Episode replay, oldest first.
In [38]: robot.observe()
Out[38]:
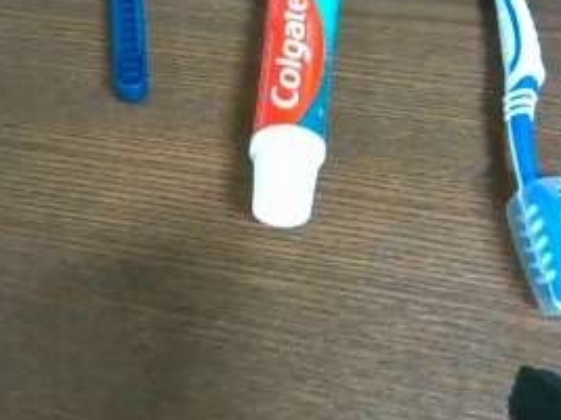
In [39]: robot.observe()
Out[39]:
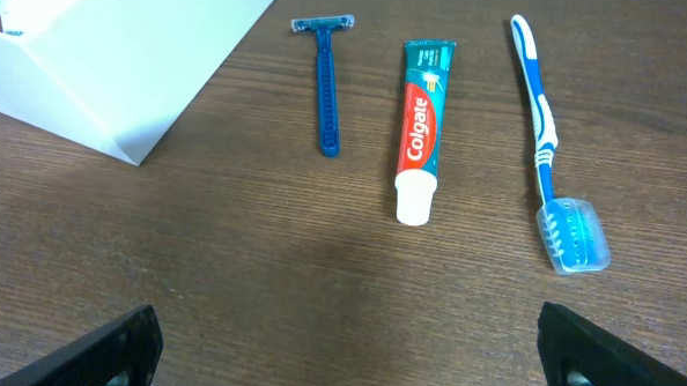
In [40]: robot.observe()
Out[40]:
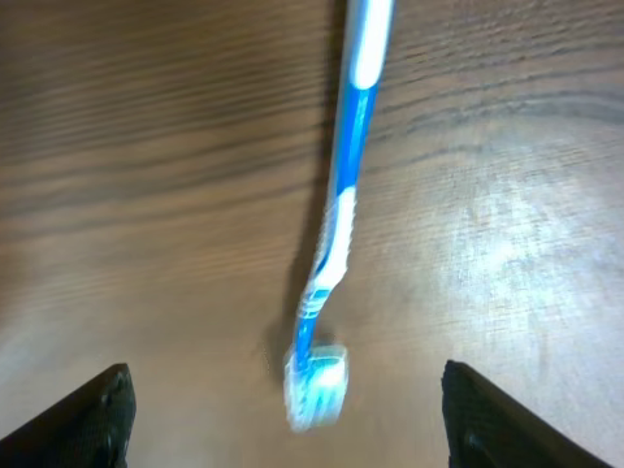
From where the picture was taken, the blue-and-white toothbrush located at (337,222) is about 15.4 centimetres away.
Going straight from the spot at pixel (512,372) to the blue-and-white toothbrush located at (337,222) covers 11.1 centimetres.
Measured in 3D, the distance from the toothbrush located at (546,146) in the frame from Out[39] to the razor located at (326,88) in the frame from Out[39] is 13.6 centimetres.
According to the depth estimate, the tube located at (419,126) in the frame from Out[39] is 20.8 centimetres from the camera.
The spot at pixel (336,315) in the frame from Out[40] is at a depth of 17.4 centimetres.
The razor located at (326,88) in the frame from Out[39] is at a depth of 24.5 centimetres.
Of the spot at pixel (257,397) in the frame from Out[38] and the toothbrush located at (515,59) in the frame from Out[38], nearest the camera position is the spot at pixel (257,397) in the frame from Out[38].
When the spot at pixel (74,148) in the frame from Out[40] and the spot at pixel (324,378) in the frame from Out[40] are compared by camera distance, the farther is the spot at pixel (324,378) in the frame from Out[40].
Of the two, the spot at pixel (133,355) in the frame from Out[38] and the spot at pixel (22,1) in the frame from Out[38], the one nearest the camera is the spot at pixel (133,355) in the frame from Out[38].
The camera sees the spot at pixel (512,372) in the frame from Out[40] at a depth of 19.4 centimetres.
